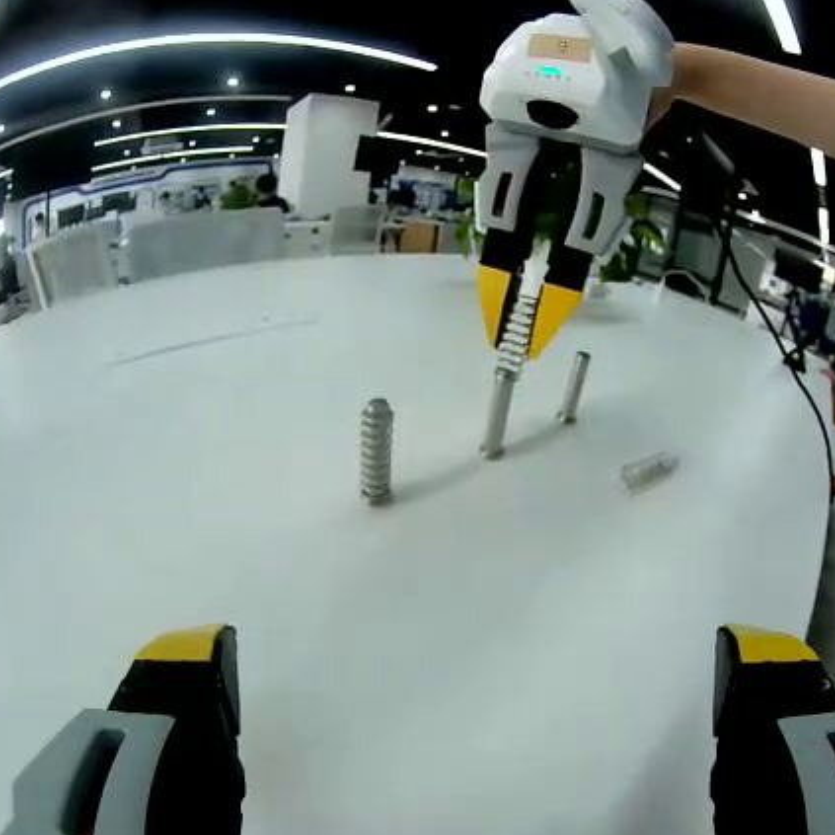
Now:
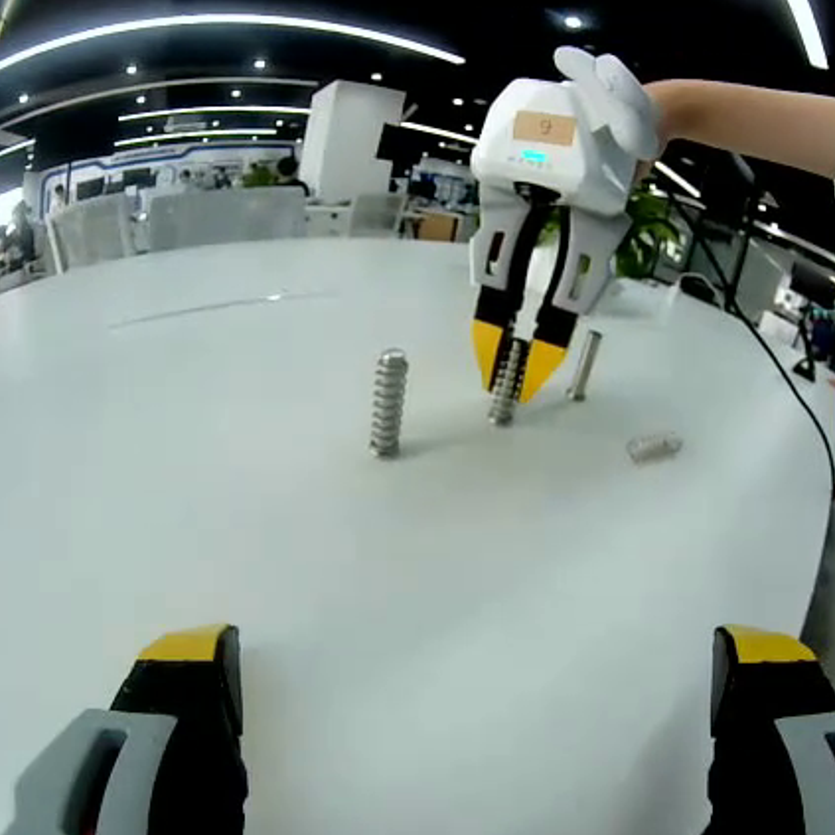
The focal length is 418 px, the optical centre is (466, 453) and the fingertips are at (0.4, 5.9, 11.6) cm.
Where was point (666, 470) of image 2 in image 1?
[662, 491]
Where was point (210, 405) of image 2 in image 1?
[201, 455]
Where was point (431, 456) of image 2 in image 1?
[423, 499]
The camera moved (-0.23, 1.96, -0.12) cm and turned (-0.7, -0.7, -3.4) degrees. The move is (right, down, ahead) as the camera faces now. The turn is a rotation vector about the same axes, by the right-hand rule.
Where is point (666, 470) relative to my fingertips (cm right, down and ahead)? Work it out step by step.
Match in image 1: (662, 491)
Lens distortion: too large to triangulate
Estimated depth ≈ 27.2 cm
Right of the camera ≈ 14.1 cm
Down from the camera ≈ 1.3 cm
Offset = (right, down, depth) - fingertips = (14.1, 1.3, 27.2) - (0.4, 5.9, 11.6) = (13.7, -4.6, 15.6) cm
Between the fingers? no
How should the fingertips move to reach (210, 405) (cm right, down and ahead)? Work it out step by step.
Match in image 1: (201, 455)
Lens distortion: too large to triangulate
Estimated depth ≈ 24.1 cm
Right of the camera ≈ -17.2 cm
Down from the camera ≈ -3.2 cm
Offset = (right, down, depth) - fingertips = (-17.2, -3.2, 24.1) - (0.4, 5.9, 11.6) = (-17.6, -9.1, 12.5) cm
Between the fingers? no
